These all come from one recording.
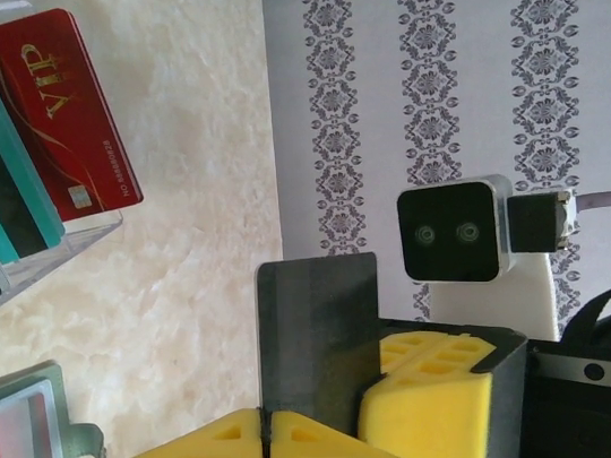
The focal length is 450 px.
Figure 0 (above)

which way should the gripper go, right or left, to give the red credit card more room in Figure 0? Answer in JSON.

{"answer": "right"}

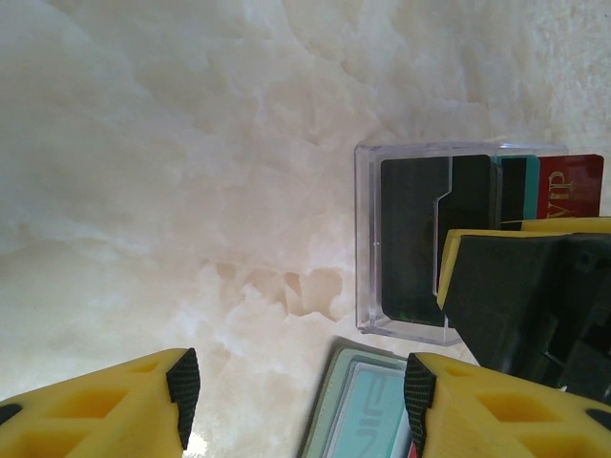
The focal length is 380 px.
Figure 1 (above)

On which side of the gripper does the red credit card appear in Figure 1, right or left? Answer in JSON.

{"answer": "right"}

